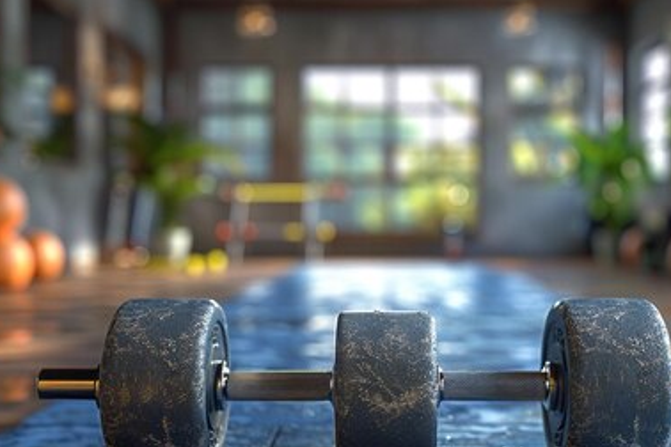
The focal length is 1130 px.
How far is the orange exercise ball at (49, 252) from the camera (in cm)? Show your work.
Endpoints: (43, 229), (53, 279)
True size ≈ 33.4 cm
Size in pixels = √((53 - 43)² + (279 - 229)²) = 51 px
Distance from the camera = focal length × true size / size in pixels = 1130 × 33.4 / 51 = 740.0 cm
